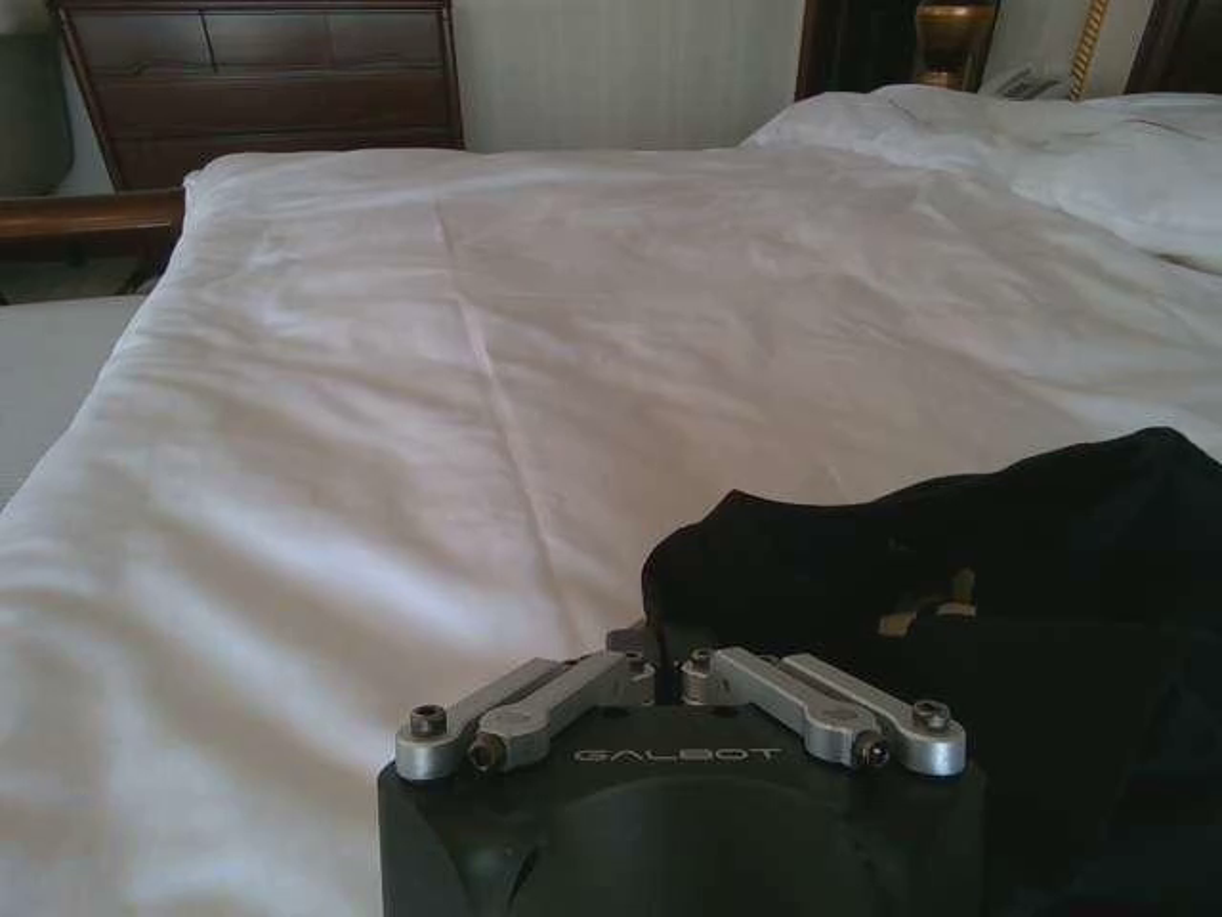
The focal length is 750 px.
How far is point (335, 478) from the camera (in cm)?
43.6
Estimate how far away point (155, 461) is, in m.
0.458
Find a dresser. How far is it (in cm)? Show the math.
Pixel: (268, 69)
Opposite edges: (83, 95), (457, 95)
Apparent span = 457 - 83 = 374 px
Real span ≈ 113.9 cm
Depth = focal length * real span / apparent span = 750 * 113.9 / 374 = 228.4 cm
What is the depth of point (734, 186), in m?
1.084
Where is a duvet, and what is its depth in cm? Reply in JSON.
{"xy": [480, 384], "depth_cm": 52.7}
